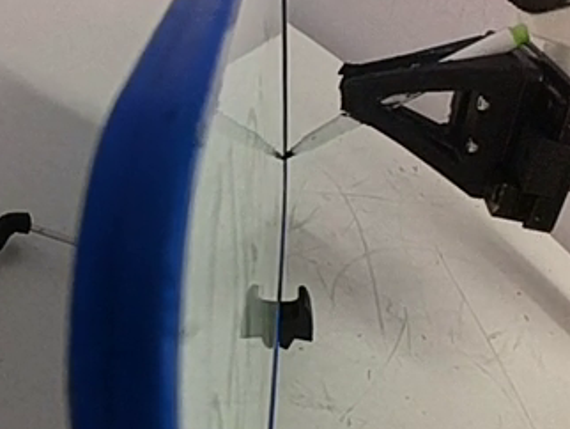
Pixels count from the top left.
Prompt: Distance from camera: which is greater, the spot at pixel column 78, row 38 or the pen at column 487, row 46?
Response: The spot at pixel column 78, row 38

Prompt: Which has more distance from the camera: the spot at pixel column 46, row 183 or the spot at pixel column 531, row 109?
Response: The spot at pixel column 46, row 183

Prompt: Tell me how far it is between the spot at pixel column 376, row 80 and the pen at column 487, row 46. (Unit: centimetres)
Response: 5.6 centimetres

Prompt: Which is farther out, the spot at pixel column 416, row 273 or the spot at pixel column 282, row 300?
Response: The spot at pixel column 416, row 273

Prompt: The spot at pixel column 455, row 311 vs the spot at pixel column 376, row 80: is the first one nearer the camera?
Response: No

